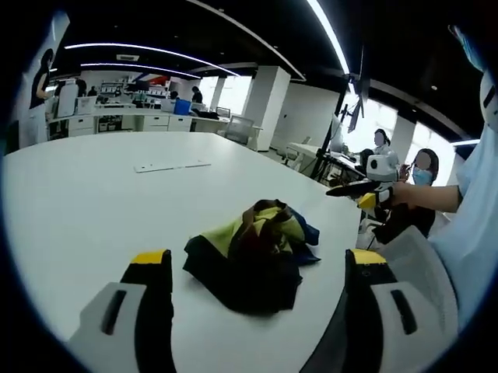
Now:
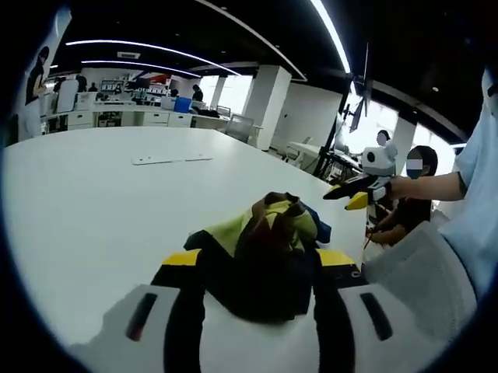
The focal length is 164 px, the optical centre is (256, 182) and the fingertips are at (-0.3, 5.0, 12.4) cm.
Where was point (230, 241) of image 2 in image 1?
[224, 244]
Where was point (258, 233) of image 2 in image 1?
[246, 238]
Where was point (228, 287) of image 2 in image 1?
[222, 285]
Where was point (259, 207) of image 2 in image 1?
[248, 214]
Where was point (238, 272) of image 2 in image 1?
[231, 272]
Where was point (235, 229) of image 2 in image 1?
[227, 234]
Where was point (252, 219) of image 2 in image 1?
[242, 225]
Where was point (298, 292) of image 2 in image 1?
[284, 290]
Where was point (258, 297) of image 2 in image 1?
[248, 293]
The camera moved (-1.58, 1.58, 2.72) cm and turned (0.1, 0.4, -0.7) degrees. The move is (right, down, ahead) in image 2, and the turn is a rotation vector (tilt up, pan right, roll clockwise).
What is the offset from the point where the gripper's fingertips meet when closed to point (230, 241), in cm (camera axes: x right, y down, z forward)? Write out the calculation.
Same point in image 1: (224, 244)
Lens distortion: small
Corrected for the turn = (224, 244) rotated by (-0.1, -0.4, 0.7) degrees = (222, 244)
Parallax in x = 222 - 230 = -8 px, too small to triangulate
Estimated depth ≈ 18.8 cm
Right of the camera ≈ -3.2 cm
Down from the camera ≈ 7.2 cm
From the fingertips = (right, down, depth) - fingertips = (-3.2, 7.2, 18.8) - (-0.3, 5.0, 12.4) = (-2.9, 2.2, 6.4) cm
Between the fingers? no
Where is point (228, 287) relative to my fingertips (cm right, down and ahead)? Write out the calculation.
Same point in image 1: (222, 285)
Lens distortion: too large to triangulate
Estimated depth ≈ 15.7 cm
Right of the camera ≈ -3.3 cm
Down from the camera ≈ 12.1 cm
From the fingertips = (right, down, depth) - fingertips = (-3.3, 12.1, 15.7) - (-0.3, 5.0, 12.4) = (-3.0, 7.1, 3.3) cm
Between the fingers? no
